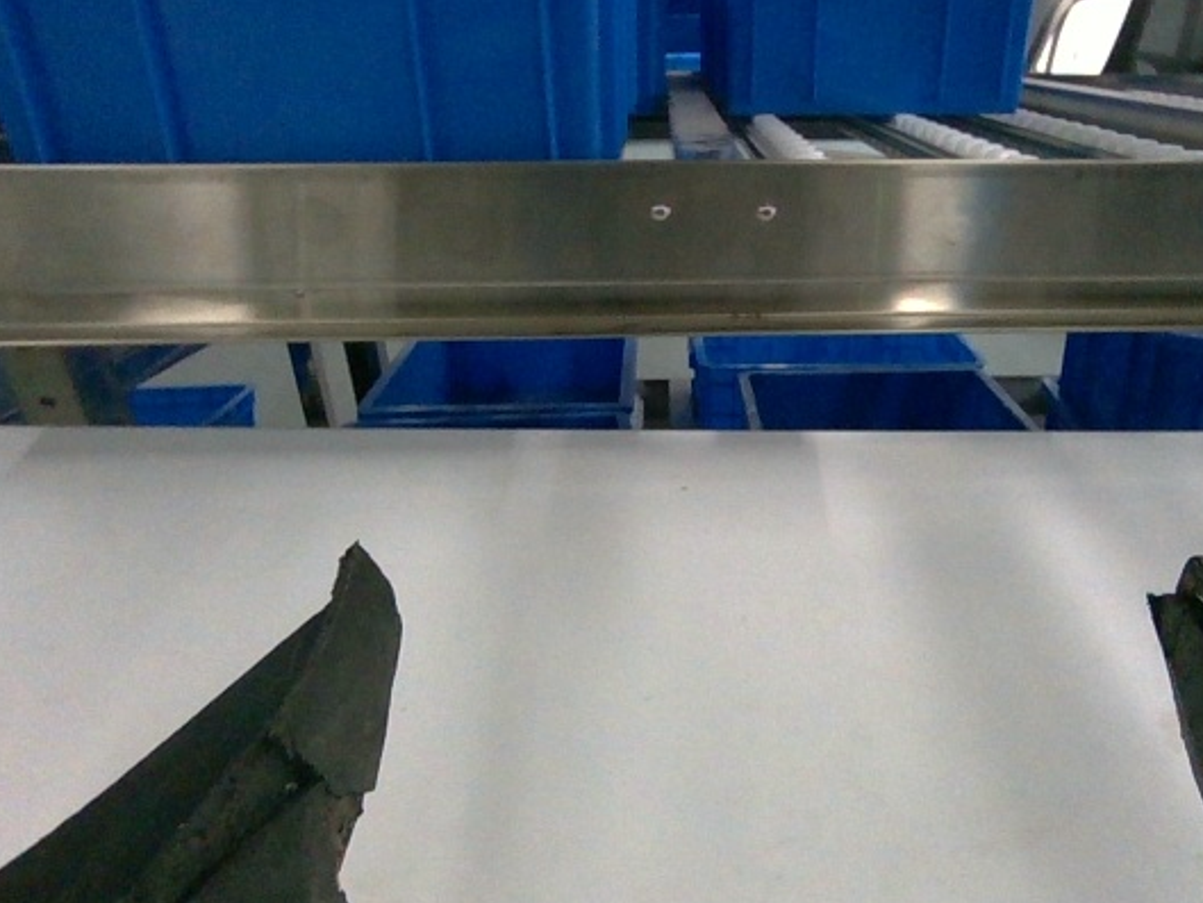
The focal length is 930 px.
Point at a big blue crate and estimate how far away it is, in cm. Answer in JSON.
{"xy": [901, 23], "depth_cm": 92.1}
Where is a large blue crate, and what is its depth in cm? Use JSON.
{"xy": [719, 406], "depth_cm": 124.6}
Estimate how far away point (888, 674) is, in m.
0.422
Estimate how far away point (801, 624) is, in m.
0.449
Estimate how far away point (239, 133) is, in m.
0.484
